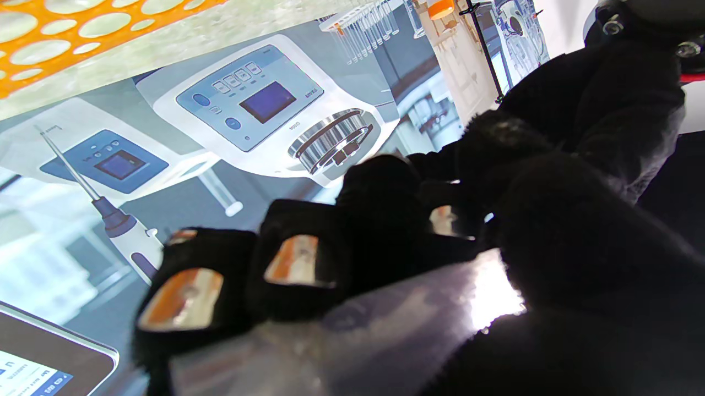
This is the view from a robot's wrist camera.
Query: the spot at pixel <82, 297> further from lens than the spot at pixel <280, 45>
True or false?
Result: false
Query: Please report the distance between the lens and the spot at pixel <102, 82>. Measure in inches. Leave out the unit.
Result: 14.8
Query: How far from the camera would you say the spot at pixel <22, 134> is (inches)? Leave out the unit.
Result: 15.9
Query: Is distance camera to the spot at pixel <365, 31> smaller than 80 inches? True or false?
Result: true
